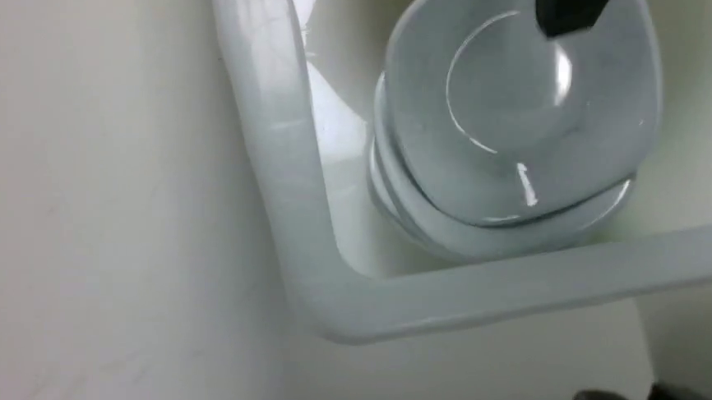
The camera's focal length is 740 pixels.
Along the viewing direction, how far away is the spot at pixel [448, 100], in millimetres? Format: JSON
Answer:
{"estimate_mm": 361}
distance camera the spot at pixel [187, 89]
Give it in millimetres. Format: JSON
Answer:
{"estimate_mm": 428}
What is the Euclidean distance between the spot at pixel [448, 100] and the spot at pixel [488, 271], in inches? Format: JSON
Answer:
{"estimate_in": 4.9}
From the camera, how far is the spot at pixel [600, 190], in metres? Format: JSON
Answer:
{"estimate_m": 0.335}
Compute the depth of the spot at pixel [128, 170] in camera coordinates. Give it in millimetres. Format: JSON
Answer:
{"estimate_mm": 409}
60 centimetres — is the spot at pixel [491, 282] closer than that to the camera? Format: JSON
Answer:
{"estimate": true}
